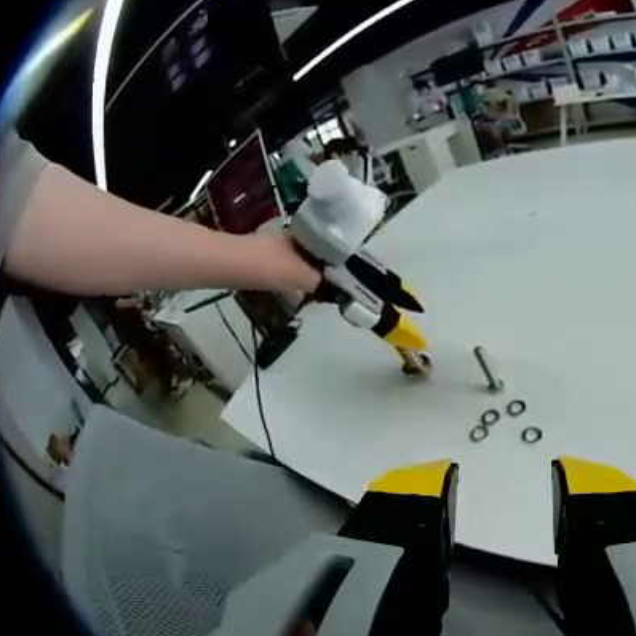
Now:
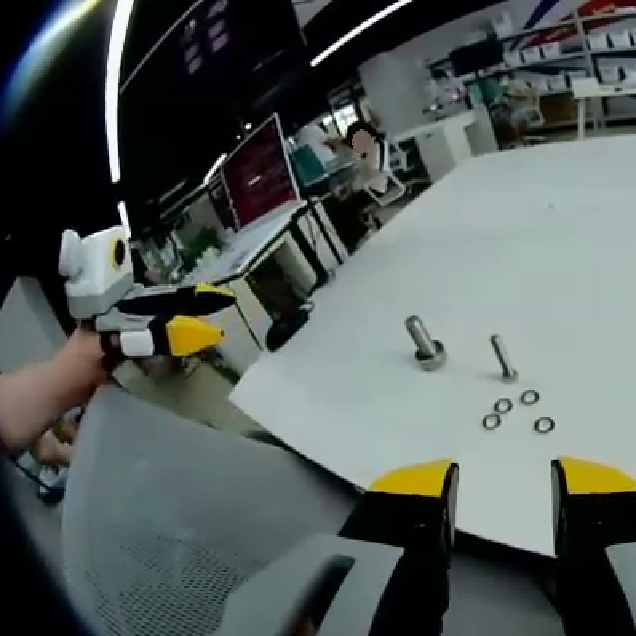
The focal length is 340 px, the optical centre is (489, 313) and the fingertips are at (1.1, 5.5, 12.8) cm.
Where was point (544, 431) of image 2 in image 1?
[531, 441]
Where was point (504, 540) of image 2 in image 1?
[500, 551]
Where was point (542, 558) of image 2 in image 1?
[540, 567]
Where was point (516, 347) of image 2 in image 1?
[502, 356]
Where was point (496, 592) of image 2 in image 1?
[493, 601]
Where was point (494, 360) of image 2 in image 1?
[479, 372]
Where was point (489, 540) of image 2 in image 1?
[486, 552]
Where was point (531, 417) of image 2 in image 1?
[518, 428]
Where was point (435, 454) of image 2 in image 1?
[431, 457]
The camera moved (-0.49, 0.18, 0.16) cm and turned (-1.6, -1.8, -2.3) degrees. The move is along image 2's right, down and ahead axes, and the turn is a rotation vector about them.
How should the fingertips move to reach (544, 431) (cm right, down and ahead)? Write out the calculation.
Same point in image 1: (531, 441)
Lens distortion: small
Without the rotation = (531, 441) rotated by (1.6, 1.8, 2.3) degrees = (536, 433)
Shift in x = 536 - 544 = -8 px, too small to triangulate
Depth ≈ 29.2 cm
Right of the camera ≈ 4.9 cm
Down from the camera ≈ 10.7 cm
Offset = (right, down, depth) - fingertips = (4.9, 10.7, 29.2) - (1.1, 5.5, 12.8) = (3.8, 5.2, 16.4) cm
Between the fingers? no
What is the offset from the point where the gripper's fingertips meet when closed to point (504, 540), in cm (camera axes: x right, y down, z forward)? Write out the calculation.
Same point in image 1: (500, 551)
Lens distortion: too large to triangulate
Depth ≈ 22.1 cm
Right of the camera ≈ 1.1 cm
Down from the camera ≈ 17.7 cm
Offset = (right, down, depth) - fingertips = (1.1, 17.7, 22.1) - (1.1, 5.5, 12.8) = (0.0, 12.2, 9.3) cm
Between the fingers? no
